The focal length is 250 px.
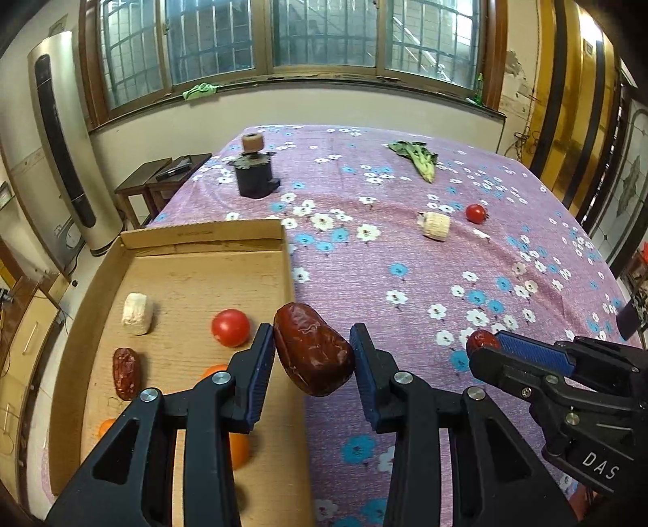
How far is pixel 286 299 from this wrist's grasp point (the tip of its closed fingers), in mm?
98

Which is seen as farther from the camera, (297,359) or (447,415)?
(297,359)

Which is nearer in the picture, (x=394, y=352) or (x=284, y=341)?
(x=284, y=341)

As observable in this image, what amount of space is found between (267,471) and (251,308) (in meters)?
0.141

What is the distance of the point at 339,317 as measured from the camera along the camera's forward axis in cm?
21.8

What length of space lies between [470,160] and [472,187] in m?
0.193

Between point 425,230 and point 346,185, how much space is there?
155mm

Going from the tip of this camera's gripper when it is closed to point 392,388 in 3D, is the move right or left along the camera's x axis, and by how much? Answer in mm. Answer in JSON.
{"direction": "right", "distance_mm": 28}

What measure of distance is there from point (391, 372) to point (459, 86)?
1.606m

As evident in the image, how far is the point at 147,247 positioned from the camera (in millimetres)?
250

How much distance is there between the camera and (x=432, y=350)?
0.191 metres

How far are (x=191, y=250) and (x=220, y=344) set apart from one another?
5.20 inches

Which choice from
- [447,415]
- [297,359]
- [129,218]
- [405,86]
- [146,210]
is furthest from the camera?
[146,210]

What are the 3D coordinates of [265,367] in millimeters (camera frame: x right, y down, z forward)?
(-19, 41, 94)

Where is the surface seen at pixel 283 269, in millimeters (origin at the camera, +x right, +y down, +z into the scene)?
(-29, 3, 253)

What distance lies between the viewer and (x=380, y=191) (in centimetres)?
37.3

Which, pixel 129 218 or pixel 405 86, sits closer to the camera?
pixel 405 86

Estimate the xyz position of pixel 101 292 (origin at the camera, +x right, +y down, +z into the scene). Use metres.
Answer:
(-0.219, 0.027, 0.191)

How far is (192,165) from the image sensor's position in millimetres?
1173

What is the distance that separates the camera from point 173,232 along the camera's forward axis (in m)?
0.244

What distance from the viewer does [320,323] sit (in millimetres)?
111

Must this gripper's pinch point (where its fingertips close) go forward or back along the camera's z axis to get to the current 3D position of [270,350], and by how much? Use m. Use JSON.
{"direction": "back", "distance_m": 0.024}

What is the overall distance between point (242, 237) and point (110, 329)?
0.575ft

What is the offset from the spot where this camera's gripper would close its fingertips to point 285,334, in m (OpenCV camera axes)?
(-0.012, -0.004, -0.022)

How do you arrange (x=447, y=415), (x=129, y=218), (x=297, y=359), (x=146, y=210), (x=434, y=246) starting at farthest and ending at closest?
(x=146, y=210)
(x=129, y=218)
(x=434, y=246)
(x=297, y=359)
(x=447, y=415)

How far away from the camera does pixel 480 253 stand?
0.272m

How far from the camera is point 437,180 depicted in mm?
412
